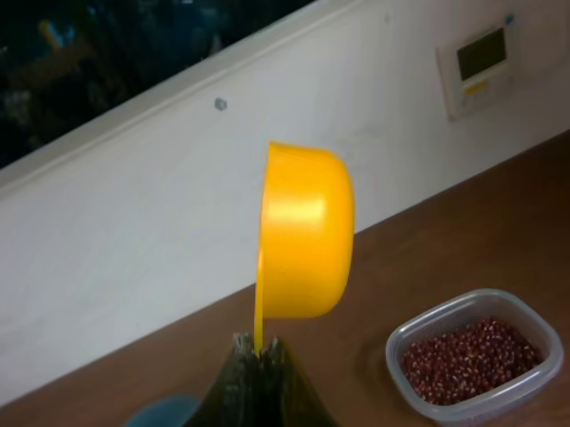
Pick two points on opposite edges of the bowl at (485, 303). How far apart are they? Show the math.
Physical size ≈ 16.1 cm
Edges: (401, 394), (545, 322)
Size in pixels = √((545 - 401)² + (394 - 322)²) = 161 px
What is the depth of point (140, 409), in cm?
62.0
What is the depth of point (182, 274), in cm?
71.2
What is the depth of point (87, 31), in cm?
56.2
